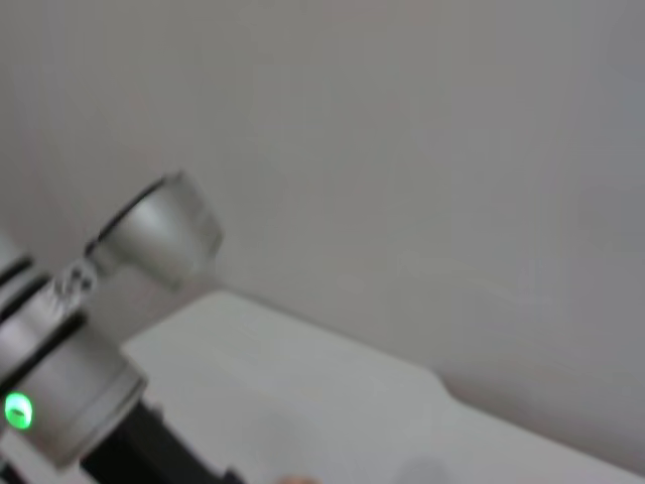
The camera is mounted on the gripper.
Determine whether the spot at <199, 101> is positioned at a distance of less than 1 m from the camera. yes
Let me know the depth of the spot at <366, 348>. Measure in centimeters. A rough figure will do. Around 69 cm.
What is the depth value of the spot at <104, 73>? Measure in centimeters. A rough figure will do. About 79 cm from the camera.
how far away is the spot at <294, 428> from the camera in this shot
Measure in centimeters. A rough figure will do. 60 cm, roughly.
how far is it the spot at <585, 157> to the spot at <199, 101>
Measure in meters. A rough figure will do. roughly 0.43 m
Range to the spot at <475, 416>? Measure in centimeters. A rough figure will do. It's 56 cm away.
